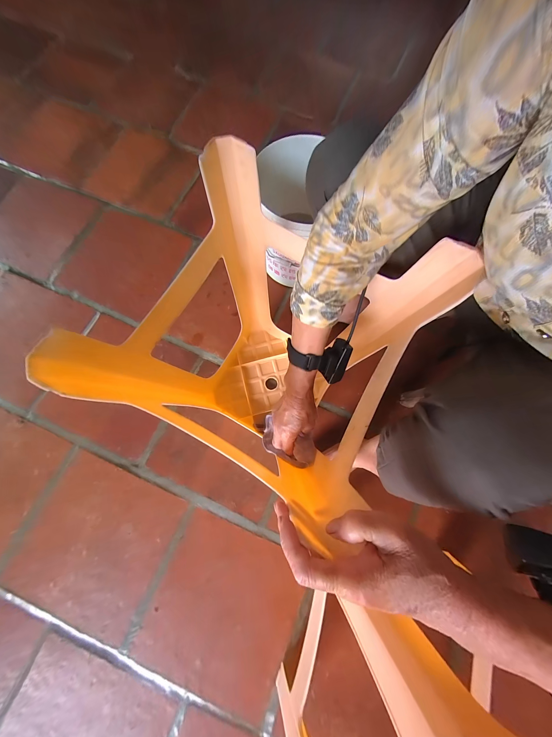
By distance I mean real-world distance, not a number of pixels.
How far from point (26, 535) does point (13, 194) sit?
1008mm

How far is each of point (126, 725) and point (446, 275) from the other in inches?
40.33

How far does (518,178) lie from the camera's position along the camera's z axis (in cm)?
15.3

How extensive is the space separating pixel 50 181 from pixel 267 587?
1401 mm

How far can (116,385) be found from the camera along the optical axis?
13.30 inches

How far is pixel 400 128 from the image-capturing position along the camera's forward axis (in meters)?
0.183

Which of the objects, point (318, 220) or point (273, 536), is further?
point (273, 536)

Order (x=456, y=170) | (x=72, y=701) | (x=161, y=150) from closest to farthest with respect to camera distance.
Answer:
(x=456, y=170) < (x=72, y=701) < (x=161, y=150)

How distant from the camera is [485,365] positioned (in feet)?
0.959

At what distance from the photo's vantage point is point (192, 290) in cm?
39.4

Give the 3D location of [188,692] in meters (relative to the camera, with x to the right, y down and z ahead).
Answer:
(-0.186, 0.687, 0.522)

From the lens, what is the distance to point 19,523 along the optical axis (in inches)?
23.24

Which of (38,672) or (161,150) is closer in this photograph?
(38,672)

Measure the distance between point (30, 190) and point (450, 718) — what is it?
1417 millimetres

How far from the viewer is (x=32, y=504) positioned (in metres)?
0.602

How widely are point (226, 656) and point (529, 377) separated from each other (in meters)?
0.768

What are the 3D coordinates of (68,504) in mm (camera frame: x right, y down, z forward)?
(-499, 328, 592)

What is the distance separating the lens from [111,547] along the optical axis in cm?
58.1

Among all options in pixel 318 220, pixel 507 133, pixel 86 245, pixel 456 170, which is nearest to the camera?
pixel 507 133

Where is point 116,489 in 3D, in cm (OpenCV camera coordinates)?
(-39.2, 29.6, 60.2)

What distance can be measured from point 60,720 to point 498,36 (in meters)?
1.130

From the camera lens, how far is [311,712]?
1.659 feet

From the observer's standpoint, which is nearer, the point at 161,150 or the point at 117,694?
the point at 117,694
